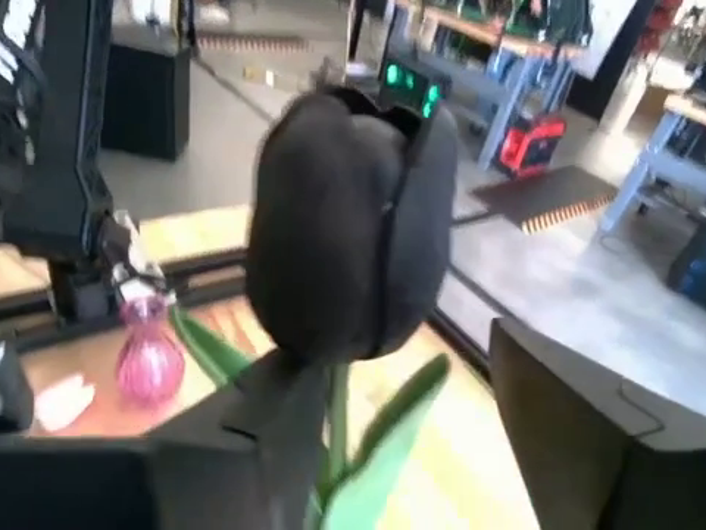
Point (527, 59) is how far from the camera? (in meters) Digits only.
Answer:
3.00
depth of point (487, 314)
(in meters) Digits only.
Answer:
2.07
Tell me if point (642, 59) is nearer to the camera than 10m.
Answer:
Yes
Based on this photo, what's the distance between point (253, 62) and point (119, 127)? (in meters) Digits only.
Answer:
1.91
